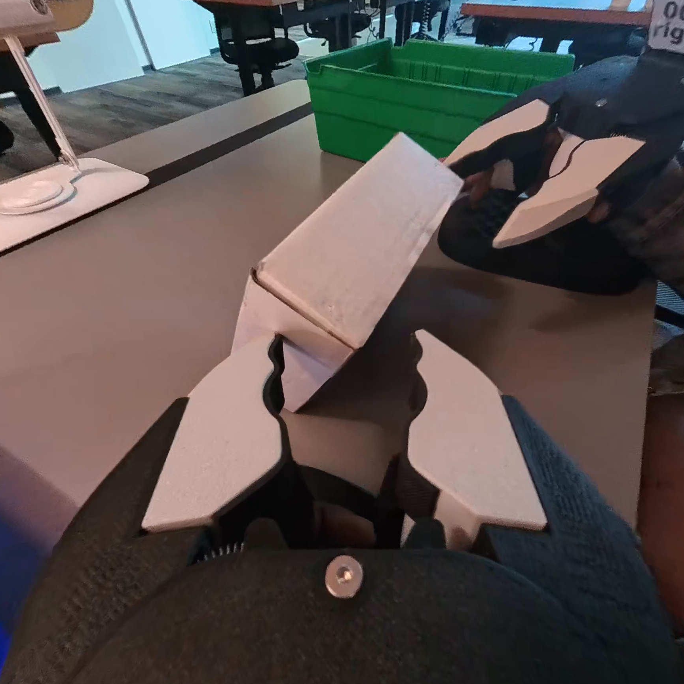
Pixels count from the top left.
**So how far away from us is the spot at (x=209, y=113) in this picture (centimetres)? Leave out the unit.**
64.0

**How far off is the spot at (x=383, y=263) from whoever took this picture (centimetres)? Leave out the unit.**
14.6

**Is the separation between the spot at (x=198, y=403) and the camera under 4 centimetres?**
No.

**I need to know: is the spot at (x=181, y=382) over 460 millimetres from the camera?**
No.

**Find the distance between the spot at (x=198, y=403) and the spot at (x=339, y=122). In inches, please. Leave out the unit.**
19.1

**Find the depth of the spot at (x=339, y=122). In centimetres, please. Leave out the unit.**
45.4

